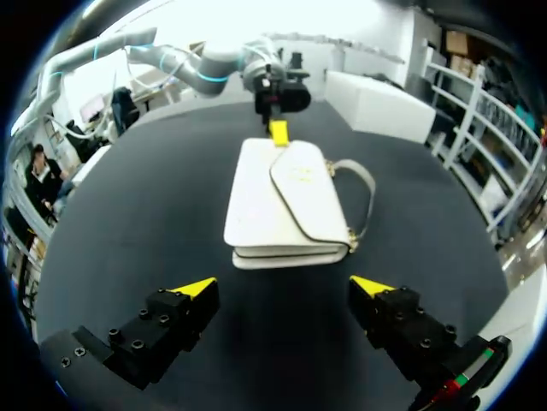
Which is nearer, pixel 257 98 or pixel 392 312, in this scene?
pixel 392 312

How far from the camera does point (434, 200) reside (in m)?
0.30

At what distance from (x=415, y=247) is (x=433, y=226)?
0.272ft

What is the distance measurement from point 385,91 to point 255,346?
2.094 ft

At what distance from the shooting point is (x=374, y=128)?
1.520ft

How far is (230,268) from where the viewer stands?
21.0cm

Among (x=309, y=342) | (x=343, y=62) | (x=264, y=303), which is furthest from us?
(x=343, y=62)

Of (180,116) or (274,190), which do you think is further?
(180,116)

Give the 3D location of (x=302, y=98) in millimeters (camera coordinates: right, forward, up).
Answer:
(41, 323, 240)

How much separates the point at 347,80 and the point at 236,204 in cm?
54.3

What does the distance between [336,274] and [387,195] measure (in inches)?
7.62

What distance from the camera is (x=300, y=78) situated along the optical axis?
4.753ft

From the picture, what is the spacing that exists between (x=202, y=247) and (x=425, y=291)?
0.32m

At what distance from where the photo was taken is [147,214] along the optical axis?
0.26 meters

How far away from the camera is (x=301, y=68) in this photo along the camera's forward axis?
1.48 metres

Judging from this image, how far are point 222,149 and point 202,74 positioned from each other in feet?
0.80

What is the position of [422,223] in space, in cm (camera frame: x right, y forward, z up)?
(25.6, 26.0, -1.8)

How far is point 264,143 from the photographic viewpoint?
28.2cm

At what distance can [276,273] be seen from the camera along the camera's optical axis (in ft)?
0.69

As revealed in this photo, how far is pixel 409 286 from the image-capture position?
19.1 centimetres

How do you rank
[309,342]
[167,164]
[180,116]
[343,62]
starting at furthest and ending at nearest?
[343,62] > [180,116] > [167,164] > [309,342]

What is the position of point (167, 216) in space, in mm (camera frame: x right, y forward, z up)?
(-189, 258, -5)
